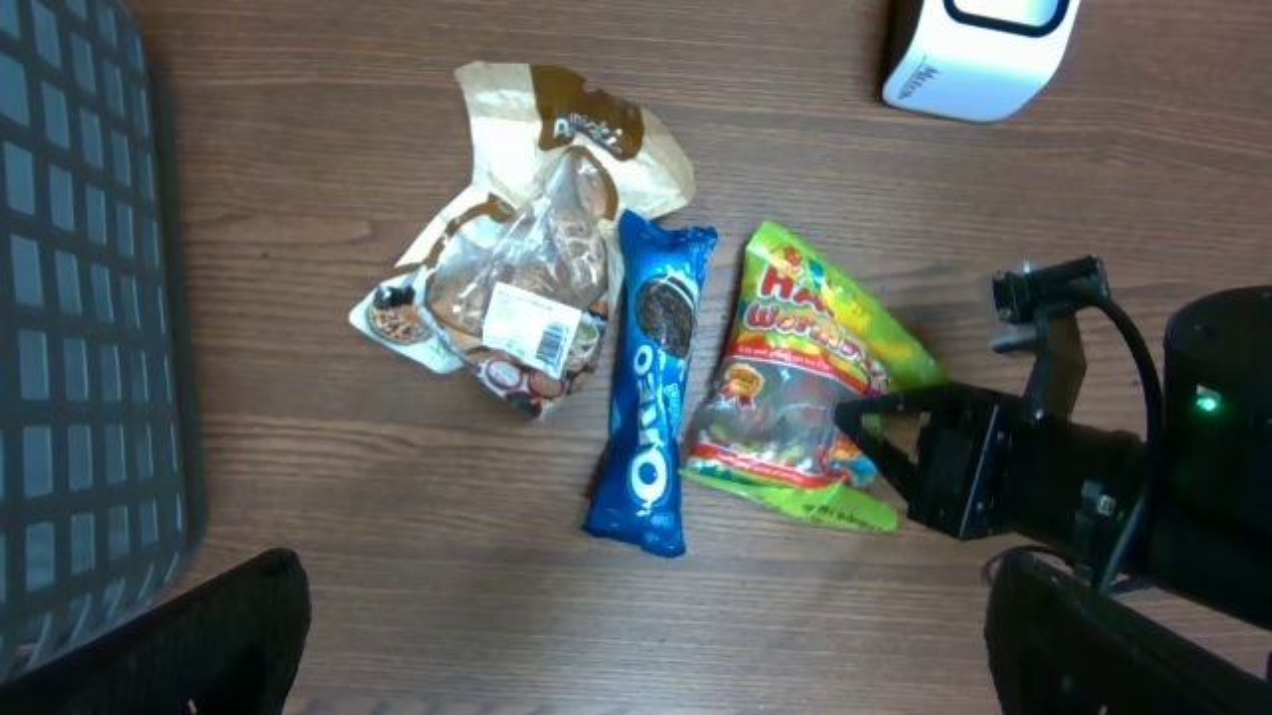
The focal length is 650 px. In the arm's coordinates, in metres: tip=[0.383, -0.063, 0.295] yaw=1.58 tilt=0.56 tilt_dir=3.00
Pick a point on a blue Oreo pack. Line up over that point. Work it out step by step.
Blue Oreo pack: at (633, 515)
Going straight down, the gripper lands at: (591, 460)
Offset right in the image ≈ 0.023 m
Offset up in the image ≈ -0.028 m
Image right, in the arm's axes = (cos(yaw), sin(yaw)) = (cos(1.58), sin(1.58)) = (-0.009, 1.000)
Image up, in the arm's axes = (-sin(yaw), cos(yaw)) = (-1.000, -0.009)
Move = offset right × image right + offset up × image up = 0.023 × (-0.009, 1.000) + (-0.028) × (-1.000, -0.009) = (0.028, 0.023) m
Goal = tip + move = (0.383, -0.063) + (0.028, 0.023) = (0.411, -0.040) m
Distance to move = √(0.028² + 0.023²) = 0.036 m
Lined up before moving (within 0.02 m)? 0.036 ≥ 0.02, so no
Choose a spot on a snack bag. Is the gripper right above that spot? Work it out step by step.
Snack bag: at (819, 350)
Going straight down, the gripper lands at: (591, 460)
Offset right in the image ≈ 0.132 m
Offset up in the image ≈ 0.066 m
Image right, in the arm's axes = (cos(yaw), sin(yaw)) = (cos(1.58), sin(1.58)) = (-0.009, 1.000)
Image up, in the arm's axes = (-sin(yaw), cos(yaw)) = (-1.000, -0.009)
Move = offset right × image right + offset up × image up = 0.132 × (-0.009, 1.000) + 0.066 × (-1.000, -0.009) = (-0.067, 0.131) m
Goal = tip + move = (0.383, -0.063) + (-0.067, 0.131) = (0.316, 0.068) m
Distance to move = √((-0.067)² + 0.131²) = 0.147 m
Lined up (within 0.02 m)? 0.147 ≥ 0.02, so no
